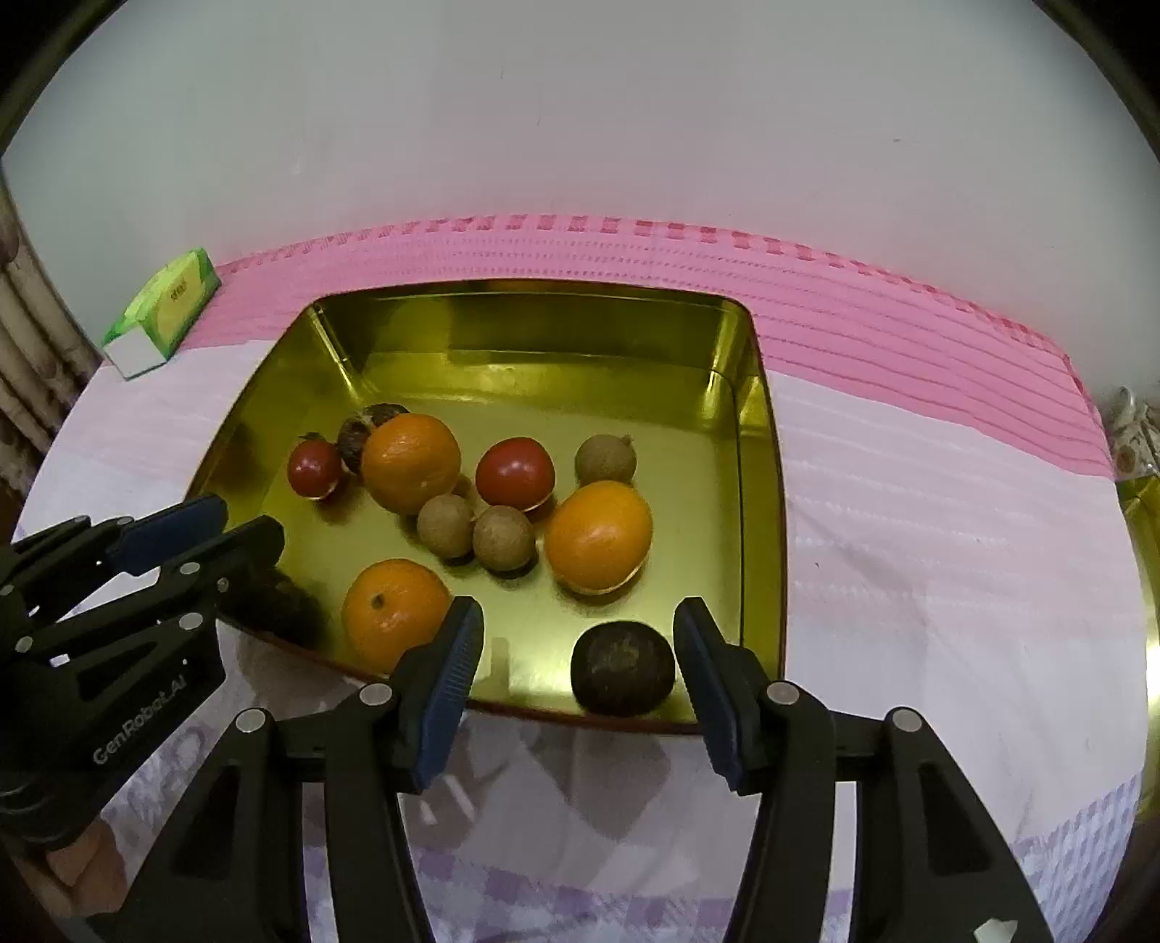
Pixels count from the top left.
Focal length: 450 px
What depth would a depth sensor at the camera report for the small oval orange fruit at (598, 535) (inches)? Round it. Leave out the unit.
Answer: 6
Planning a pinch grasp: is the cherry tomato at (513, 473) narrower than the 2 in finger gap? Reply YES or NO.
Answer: YES
